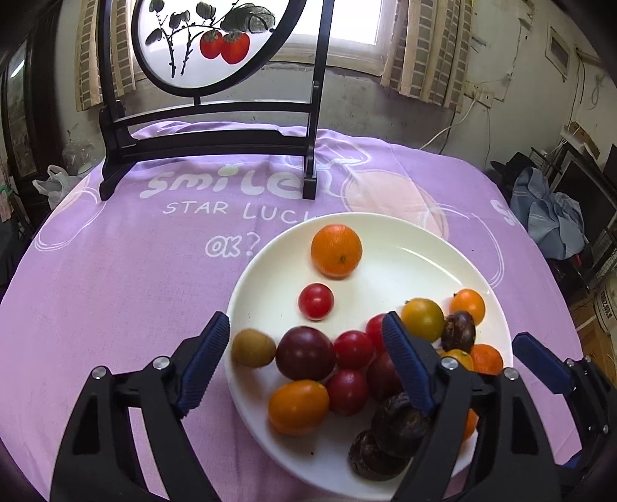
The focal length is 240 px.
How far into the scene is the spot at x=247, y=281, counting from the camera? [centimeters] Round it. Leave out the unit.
17
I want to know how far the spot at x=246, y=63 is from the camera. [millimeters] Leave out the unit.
208
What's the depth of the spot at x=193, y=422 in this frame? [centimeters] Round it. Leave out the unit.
13
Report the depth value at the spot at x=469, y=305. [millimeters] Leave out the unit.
173
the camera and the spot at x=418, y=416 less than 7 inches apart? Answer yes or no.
yes
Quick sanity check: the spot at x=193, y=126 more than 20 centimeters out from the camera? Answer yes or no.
yes
